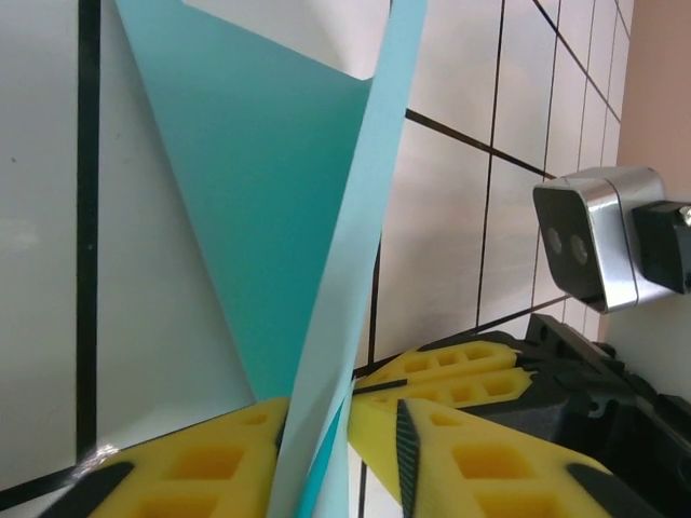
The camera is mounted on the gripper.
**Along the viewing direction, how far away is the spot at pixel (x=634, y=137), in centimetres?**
56 cm

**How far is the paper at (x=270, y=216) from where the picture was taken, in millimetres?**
121 mm

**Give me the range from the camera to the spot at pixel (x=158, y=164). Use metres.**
0.10 m

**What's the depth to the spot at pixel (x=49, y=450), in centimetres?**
8 cm

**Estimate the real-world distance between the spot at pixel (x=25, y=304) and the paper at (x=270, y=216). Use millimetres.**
61 mm

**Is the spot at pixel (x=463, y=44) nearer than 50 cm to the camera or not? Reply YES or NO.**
YES

